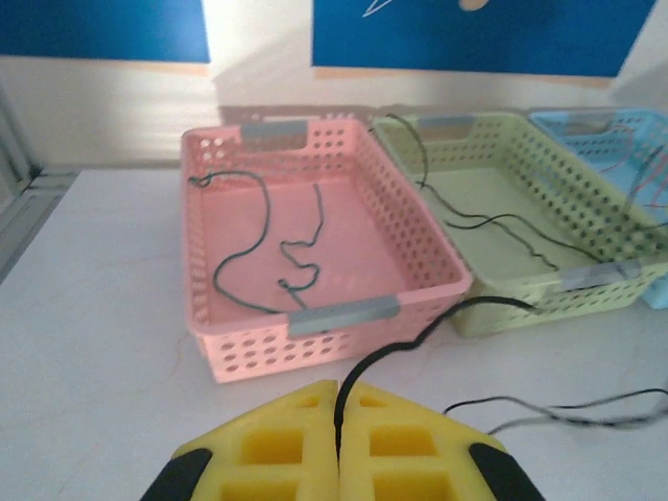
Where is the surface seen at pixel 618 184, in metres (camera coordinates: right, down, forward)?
(0.404, -0.094, 0.578)

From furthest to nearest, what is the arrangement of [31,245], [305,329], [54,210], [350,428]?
[54,210]
[31,245]
[305,329]
[350,428]

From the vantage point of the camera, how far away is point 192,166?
439mm

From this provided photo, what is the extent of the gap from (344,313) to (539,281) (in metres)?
0.15

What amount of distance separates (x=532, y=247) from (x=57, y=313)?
1.601 ft

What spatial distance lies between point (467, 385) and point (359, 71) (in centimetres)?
39.3

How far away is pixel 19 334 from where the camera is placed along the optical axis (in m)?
0.35

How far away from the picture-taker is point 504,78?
1.777 feet

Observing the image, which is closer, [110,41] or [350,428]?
[350,428]

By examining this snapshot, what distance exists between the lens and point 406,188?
15.71 inches

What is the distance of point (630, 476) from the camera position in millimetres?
290

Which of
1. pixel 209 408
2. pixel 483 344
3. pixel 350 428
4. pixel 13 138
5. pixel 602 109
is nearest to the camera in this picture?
pixel 350 428

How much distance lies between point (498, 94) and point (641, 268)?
12.53 inches

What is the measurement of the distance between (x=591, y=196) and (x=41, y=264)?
1.901 feet

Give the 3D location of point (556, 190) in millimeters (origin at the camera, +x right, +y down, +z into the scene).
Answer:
(268, -72, 491)

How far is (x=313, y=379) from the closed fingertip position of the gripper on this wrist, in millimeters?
250

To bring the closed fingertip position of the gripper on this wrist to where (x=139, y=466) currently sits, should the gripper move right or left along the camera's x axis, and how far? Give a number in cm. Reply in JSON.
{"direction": "left", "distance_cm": 13.4}

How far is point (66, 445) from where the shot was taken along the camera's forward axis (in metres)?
0.28

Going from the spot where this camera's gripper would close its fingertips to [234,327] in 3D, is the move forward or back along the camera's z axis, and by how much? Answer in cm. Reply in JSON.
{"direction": "forward", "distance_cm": 17.1}

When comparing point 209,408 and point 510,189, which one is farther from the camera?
point 510,189

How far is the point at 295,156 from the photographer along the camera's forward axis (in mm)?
509

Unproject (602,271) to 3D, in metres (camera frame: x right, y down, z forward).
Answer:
(0.214, 0.018, 0.325)

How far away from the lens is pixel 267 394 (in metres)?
0.32

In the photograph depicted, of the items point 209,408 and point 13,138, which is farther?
point 13,138

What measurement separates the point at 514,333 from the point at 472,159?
28.4cm

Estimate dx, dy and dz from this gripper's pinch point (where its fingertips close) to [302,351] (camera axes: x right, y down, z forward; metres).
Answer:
(-0.027, 0.043, 0.222)

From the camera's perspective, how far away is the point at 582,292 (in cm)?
35.5
